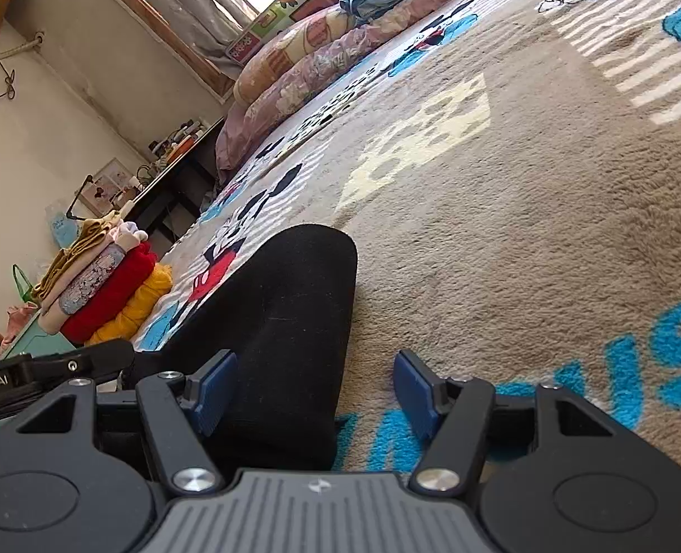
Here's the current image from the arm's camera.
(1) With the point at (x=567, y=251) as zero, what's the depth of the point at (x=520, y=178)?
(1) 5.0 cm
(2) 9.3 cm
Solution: 1
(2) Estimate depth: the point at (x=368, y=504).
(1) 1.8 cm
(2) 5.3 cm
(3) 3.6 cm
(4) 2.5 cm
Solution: 2
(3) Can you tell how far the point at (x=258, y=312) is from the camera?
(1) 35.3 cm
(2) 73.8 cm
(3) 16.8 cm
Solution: 3
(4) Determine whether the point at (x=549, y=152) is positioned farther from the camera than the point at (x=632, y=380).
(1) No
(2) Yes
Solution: 2
